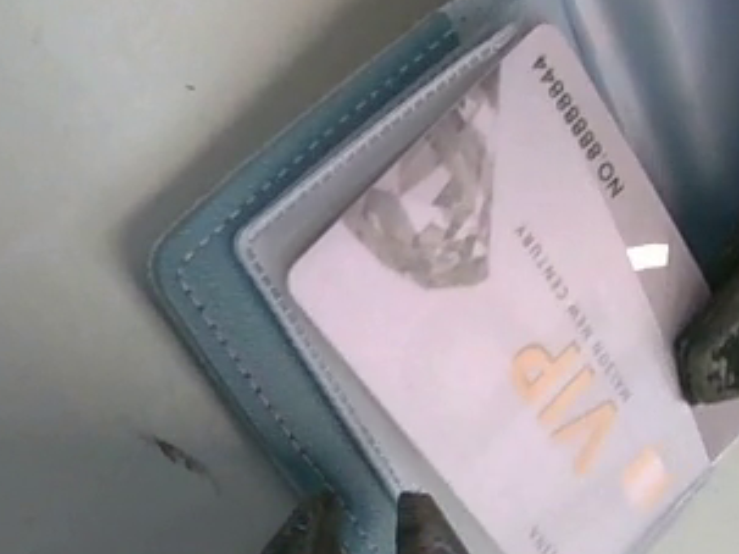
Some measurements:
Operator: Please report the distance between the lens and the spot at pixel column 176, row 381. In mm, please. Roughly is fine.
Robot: 136
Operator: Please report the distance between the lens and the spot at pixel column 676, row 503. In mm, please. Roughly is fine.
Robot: 182
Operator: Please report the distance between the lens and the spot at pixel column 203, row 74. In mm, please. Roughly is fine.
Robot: 141
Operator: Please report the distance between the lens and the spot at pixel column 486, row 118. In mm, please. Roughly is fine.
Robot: 156
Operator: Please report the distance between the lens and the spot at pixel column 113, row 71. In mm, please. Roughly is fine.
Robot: 132
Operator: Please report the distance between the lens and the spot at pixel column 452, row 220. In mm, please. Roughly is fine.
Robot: 152
